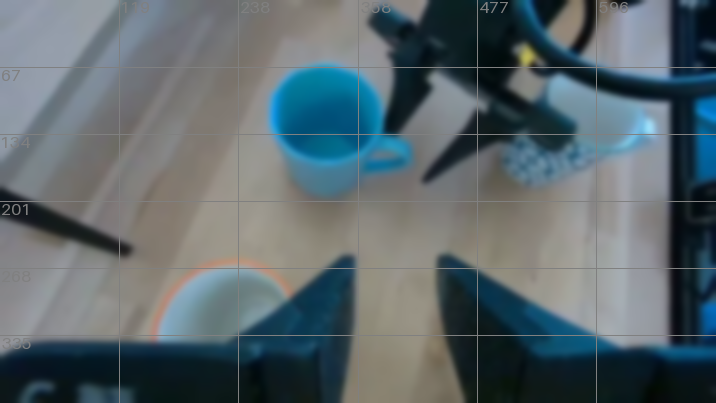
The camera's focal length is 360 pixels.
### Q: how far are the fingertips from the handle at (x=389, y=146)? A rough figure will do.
8 inches

